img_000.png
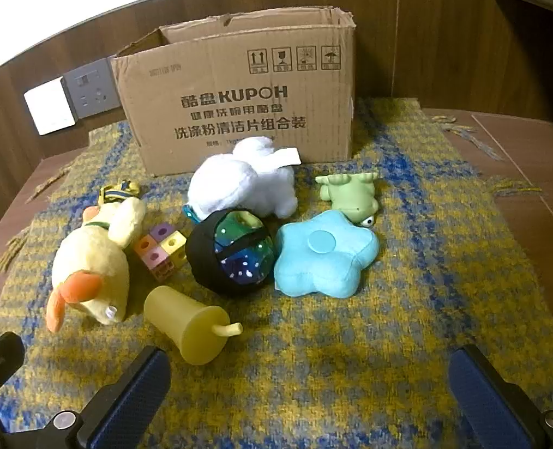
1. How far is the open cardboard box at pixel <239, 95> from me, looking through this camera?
about 11.9 in
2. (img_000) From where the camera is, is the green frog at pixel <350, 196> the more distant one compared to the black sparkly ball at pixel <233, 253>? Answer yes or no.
yes
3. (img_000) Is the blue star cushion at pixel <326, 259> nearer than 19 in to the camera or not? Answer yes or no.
yes
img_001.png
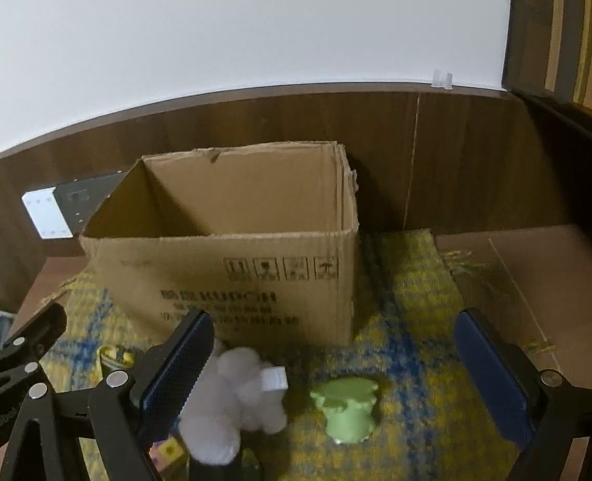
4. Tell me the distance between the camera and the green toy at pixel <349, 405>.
about 8.9 in
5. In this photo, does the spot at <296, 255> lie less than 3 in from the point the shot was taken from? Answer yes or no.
no
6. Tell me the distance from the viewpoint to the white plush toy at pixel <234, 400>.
about 8.6 in
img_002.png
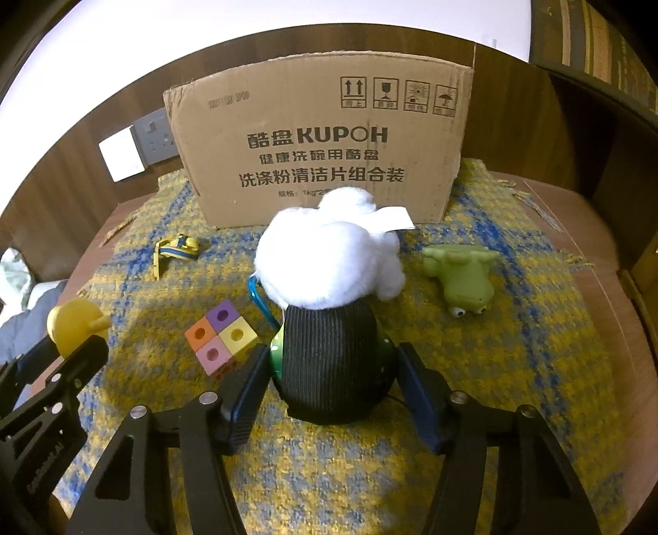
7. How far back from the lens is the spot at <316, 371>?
about 3.5 in
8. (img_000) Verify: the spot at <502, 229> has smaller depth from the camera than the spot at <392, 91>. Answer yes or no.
yes
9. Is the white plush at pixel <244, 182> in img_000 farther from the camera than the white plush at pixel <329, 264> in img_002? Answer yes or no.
yes
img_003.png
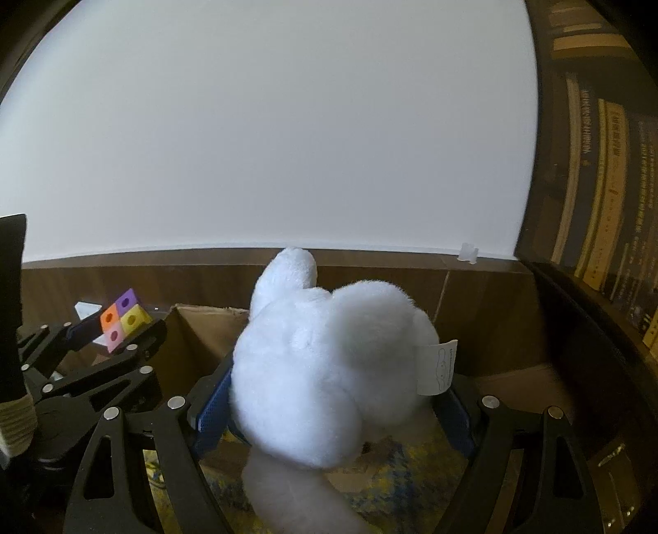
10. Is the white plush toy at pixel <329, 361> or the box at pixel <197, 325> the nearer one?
the white plush toy
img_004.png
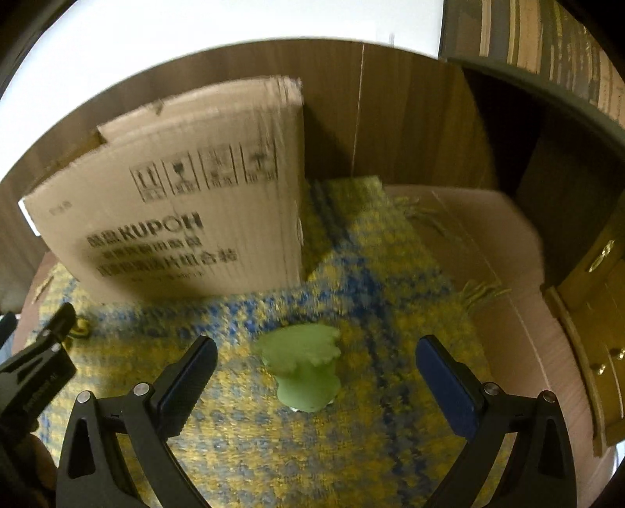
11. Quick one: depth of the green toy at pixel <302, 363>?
about 5.1 in
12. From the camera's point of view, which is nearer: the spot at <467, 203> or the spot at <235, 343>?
the spot at <235, 343>
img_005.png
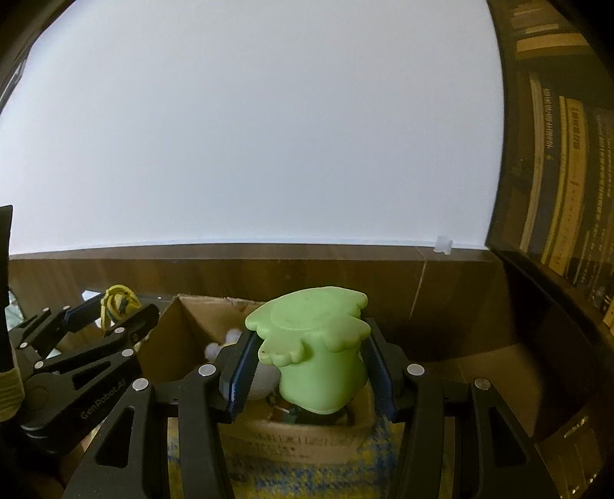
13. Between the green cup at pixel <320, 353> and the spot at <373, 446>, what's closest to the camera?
the green cup at pixel <320, 353>
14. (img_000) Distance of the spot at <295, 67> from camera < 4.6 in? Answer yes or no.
no
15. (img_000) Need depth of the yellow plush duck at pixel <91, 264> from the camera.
about 8.3 in
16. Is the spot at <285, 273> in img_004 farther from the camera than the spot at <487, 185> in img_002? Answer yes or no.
no
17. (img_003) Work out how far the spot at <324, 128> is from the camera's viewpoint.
about 9.0 in
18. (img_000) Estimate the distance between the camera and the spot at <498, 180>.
about 12.9 in
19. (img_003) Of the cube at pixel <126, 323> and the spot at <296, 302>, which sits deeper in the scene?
the cube at pixel <126, 323>
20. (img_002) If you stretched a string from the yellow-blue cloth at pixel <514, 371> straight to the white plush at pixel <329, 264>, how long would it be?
about 5.8 in
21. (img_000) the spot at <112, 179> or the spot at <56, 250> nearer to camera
the spot at <56, 250>
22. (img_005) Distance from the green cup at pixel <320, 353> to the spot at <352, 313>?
about 0.9 in
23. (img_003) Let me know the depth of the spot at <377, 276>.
about 10.5 in
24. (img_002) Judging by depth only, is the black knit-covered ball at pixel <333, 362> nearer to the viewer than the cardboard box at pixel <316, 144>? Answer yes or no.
yes
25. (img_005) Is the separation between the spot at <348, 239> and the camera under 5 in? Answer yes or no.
no
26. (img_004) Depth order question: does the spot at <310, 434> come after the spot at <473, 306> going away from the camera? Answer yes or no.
no
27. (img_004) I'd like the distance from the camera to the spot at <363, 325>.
about 7.2 in
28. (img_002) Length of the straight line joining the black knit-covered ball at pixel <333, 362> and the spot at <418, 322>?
about 3.6 in
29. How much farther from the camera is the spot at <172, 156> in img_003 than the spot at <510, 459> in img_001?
1.9 in
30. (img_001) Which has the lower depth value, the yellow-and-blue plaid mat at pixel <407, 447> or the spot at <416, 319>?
the yellow-and-blue plaid mat at pixel <407, 447>
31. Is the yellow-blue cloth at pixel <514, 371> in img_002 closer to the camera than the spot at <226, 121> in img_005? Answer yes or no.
yes
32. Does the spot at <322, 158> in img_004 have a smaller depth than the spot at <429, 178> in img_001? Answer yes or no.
yes
